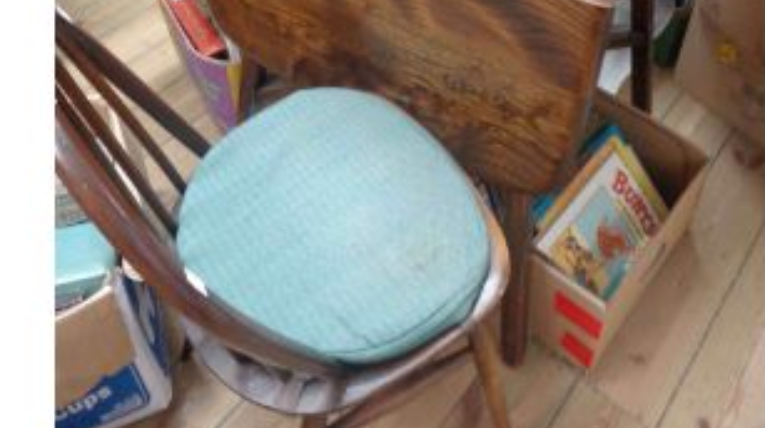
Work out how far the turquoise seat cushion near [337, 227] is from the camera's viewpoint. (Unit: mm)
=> That's 994 mm.
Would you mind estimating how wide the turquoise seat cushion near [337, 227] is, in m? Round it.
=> Probably around 0.37 m.
